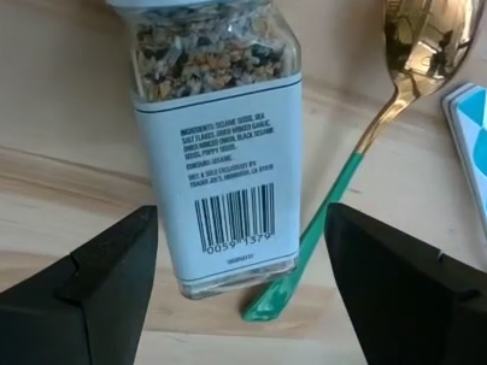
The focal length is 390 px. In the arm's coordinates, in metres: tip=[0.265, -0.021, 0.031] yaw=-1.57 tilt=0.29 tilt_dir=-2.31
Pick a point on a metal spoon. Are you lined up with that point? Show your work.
Metal spoon: at (434, 9)
Going straight down, the gripper lands at: (241, 213)
Error right in the picture ~ 0.073 m
Error up in the picture ~ 0.047 m
Picture right, in the arm's axes = (cos(yaw), sin(yaw)) = (cos(-1.57), sin(-1.57)) = (0.001, -1.000)
Picture up, in the arm's axes = (-sin(yaw), cos(yaw)) = (1.000, 0.001)
Move = error right * picture right + error up * picture up = 0.073 * (0.001, -1.000) + 0.047 * (1.000, 0.001) = (0.047, -0.073) m
Goal = tip + move = (0.265, -0.021) + (0.047, -0.073) = (0.312, -0.094) m
Distance to move = sqrt(0.047**2 + (-0.073)**2) = 0.087 m
Lined up (within 0.02 m)? 0.087 >= 0.02, so no
